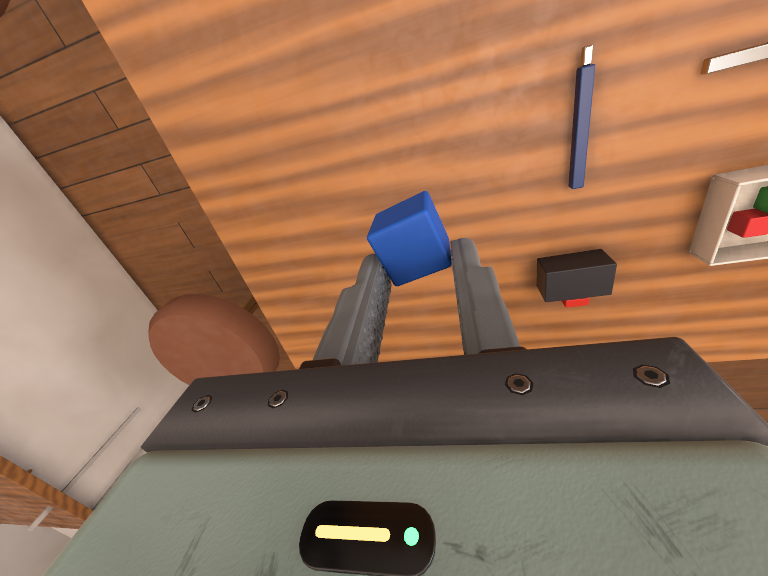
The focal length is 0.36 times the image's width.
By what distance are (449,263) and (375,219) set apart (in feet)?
0.139

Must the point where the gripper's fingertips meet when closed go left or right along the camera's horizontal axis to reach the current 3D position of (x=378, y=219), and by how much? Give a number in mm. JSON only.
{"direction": "left", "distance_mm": 20}

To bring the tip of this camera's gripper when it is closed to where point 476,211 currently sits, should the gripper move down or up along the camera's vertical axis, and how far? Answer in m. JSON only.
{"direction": "up", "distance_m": 0.113}

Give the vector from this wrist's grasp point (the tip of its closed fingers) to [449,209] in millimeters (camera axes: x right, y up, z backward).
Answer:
(90, 117, -346)

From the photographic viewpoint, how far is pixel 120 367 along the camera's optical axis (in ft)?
5.233

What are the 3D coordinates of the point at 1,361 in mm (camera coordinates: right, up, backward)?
(-1512, -291, -1192)

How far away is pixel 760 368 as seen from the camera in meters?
1.534

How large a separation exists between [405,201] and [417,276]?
0.038 meters

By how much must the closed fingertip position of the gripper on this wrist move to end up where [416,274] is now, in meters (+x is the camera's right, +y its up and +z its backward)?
(-0.003, -0.006, 0.010)

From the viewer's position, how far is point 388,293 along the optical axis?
0.146m

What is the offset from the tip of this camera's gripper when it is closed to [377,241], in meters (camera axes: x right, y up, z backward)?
(-0.021, 0.008, 0.017)

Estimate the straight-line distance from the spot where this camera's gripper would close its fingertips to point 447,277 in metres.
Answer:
0.430

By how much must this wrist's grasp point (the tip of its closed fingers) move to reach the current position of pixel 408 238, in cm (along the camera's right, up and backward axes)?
(-0.7, 0.9, 2.0)

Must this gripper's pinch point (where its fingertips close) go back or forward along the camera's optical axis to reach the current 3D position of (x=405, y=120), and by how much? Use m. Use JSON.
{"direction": "forward", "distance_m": 0.282}

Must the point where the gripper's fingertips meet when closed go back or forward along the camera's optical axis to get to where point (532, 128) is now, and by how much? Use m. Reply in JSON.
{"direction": "forward", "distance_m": 0.269}

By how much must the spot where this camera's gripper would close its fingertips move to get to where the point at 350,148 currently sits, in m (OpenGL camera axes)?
(-0.069, 0.202, -0.313)

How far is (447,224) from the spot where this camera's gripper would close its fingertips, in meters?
0.383

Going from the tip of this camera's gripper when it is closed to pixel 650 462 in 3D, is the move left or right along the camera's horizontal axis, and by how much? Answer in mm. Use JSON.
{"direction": "right", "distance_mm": 18}

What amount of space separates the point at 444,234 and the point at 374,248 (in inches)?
1.43

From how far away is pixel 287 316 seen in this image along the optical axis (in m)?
0.676
